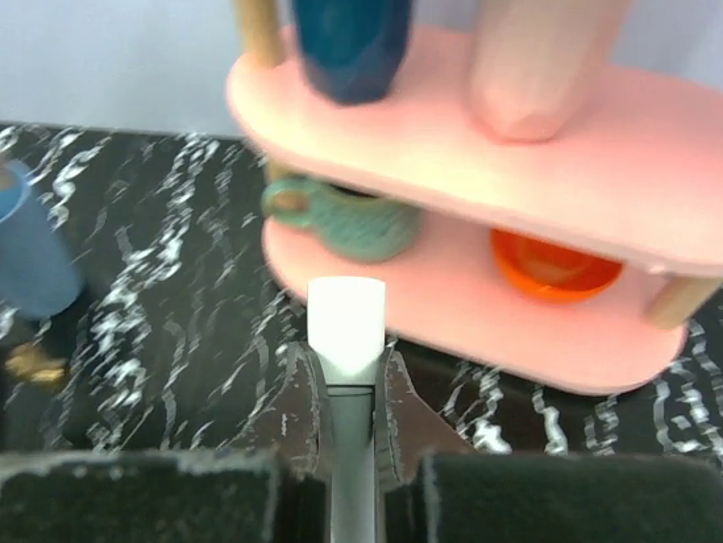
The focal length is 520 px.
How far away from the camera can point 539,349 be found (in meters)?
0.43

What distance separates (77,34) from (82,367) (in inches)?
14.12

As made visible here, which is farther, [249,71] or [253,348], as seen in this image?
[253,348]

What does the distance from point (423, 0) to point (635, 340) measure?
13.97 inches

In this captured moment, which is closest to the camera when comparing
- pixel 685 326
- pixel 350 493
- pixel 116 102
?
pixel 350 493

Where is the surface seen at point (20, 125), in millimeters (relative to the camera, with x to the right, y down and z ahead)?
(-426, -181, 646)

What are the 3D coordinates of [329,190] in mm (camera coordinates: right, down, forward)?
(-26, -65, 421)

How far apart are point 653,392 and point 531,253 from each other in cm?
16.5

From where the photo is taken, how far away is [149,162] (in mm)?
608

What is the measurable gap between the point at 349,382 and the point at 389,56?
0.849 feet

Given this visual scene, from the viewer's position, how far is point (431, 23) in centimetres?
48.7

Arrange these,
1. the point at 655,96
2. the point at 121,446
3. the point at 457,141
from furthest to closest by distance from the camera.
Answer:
1. the point at 121,446
2. the point at 655,96
3. the point at 457,141

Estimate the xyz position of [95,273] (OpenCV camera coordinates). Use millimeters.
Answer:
(-263, 2, 509)

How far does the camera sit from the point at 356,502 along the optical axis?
127 millimetres

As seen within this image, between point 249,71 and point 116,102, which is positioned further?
point 116,102

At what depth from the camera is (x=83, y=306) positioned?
1.595 feet

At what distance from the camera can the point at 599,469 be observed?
0.121 ft

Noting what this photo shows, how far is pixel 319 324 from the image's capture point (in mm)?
138

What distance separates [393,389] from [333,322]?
32mm

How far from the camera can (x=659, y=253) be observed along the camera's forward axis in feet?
0.94

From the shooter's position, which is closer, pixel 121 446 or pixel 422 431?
pixel 422 431

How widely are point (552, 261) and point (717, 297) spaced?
0.690 feet

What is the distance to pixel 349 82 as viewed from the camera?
341 millimetres
